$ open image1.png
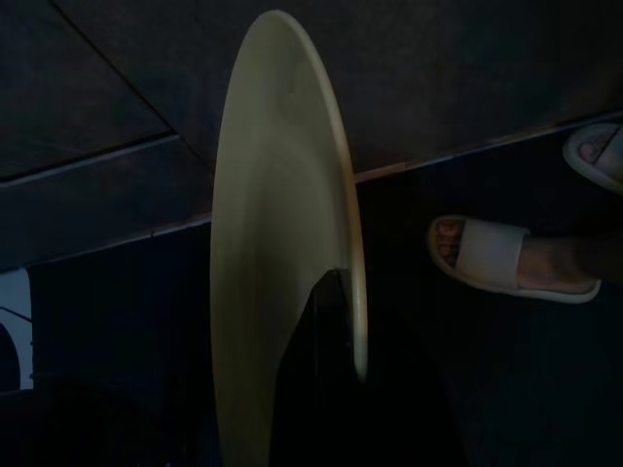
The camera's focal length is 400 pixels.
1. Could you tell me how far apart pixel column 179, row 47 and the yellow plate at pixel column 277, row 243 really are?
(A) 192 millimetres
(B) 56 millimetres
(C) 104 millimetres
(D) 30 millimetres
(A) 192 millimetres
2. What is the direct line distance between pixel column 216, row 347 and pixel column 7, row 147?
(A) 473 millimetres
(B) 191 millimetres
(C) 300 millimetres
(C) 300 millimetres
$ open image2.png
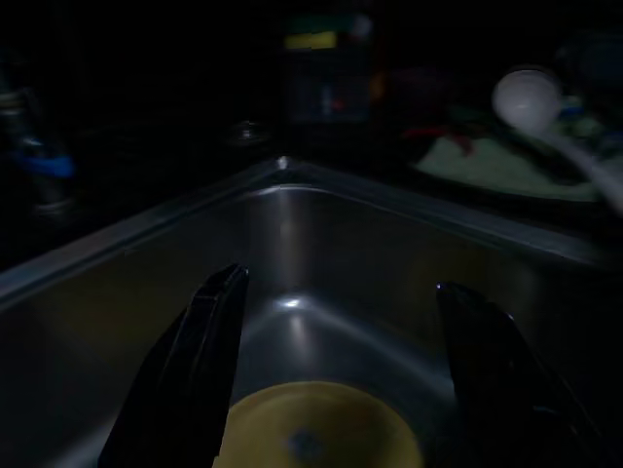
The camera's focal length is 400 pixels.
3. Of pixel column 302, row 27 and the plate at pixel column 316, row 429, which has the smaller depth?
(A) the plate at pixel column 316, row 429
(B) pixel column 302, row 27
(A) the plate at pixel column 316, row 429
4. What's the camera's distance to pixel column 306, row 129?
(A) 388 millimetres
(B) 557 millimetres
(B) 557 millimetres
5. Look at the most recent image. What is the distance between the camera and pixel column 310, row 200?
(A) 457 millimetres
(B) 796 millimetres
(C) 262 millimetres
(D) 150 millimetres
(A) 457 millimetres
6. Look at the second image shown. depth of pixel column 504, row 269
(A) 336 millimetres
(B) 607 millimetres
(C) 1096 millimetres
(A) 336 millimetres
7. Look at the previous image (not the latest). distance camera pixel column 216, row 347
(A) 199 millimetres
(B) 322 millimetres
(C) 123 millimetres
(A) 199 millimetres
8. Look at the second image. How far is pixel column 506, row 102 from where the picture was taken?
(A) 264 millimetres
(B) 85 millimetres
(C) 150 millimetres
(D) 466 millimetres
(D) 466 millimetres
